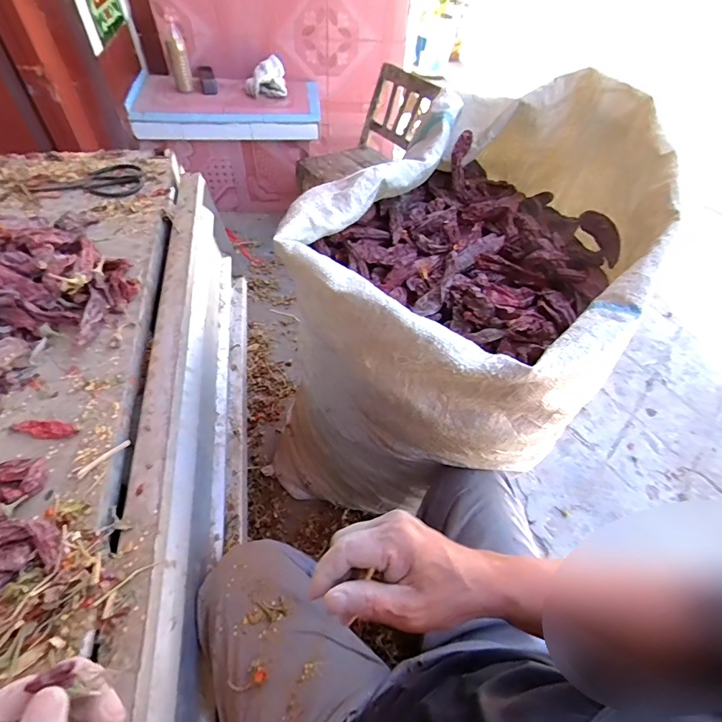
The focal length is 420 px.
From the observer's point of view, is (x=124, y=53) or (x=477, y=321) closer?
(x=477, y=321)

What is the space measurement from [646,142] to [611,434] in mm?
934

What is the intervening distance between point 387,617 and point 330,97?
1.642 meters

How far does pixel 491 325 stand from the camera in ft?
1.789

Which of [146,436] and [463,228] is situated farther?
[463,228]

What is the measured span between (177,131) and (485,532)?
1.473m

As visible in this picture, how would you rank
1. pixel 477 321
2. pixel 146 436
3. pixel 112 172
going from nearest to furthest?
pixel 146 436 < pixel 477 321 < pixel 112 172

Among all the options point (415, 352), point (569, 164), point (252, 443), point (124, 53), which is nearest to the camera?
point (415, 352)

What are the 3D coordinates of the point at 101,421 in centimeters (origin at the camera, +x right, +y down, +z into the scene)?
(-28.9, 6.7, 47.0)

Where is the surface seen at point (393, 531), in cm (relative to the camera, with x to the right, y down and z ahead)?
(2.3, 12.2, 30.3)

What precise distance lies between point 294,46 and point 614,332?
1.493 metres

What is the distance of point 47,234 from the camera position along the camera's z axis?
581 mm

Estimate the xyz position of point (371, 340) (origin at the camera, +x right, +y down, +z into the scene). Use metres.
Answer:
(0.011, -0.021, 0.432)

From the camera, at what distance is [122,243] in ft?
2.129

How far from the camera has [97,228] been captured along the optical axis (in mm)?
675

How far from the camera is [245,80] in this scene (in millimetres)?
1466

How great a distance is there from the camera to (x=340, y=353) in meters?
0.518

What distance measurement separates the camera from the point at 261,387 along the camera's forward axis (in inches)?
47.11

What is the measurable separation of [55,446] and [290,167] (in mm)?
1315

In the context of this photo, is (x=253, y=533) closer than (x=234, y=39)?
Yes

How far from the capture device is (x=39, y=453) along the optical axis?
447 millimetres

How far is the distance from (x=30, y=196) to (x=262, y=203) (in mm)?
971

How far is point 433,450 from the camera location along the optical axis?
609 millimetres
